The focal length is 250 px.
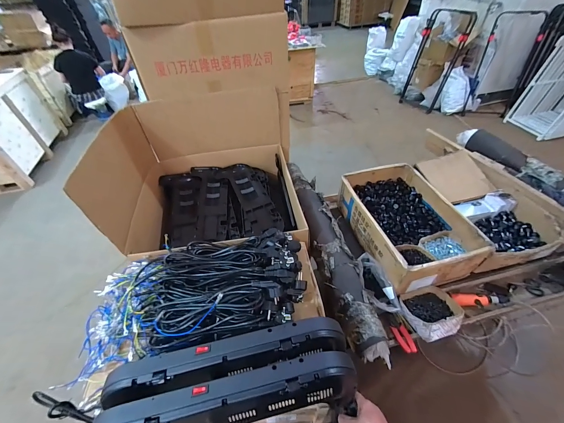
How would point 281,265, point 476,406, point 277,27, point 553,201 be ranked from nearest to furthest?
point 281,265
point 277,27
point 553,201
point 476,406

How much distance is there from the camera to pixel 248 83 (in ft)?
3.210

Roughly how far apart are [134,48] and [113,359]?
0.906 meters

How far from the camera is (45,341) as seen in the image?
1.584 m

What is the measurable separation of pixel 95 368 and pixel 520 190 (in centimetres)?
162.1

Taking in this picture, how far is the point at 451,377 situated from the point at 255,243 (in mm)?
1381

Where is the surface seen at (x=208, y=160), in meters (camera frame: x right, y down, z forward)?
(-0.345, -0.243, 1.193)

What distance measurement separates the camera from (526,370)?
1.329m

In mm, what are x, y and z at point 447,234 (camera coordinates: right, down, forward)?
(682, 95, 1039)

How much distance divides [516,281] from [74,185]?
1.551m

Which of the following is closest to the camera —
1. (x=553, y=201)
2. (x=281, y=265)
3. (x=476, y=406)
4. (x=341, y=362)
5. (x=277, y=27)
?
(x=341, y=362)

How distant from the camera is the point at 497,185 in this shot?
1.186 meters

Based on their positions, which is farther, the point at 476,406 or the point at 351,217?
the point at 476,406

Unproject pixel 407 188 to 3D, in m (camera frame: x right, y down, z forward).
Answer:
(0.605, -0.113, 1.222)

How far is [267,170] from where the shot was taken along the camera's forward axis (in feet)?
3.970

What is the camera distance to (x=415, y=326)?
2.692 feet

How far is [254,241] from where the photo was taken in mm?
728

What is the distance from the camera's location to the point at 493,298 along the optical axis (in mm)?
904

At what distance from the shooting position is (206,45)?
86.7 centimetres

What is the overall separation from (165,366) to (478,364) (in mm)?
1582

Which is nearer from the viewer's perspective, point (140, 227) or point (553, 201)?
point (140, 227)

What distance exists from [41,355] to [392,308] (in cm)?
203.3

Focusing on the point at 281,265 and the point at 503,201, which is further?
the point at 503,201
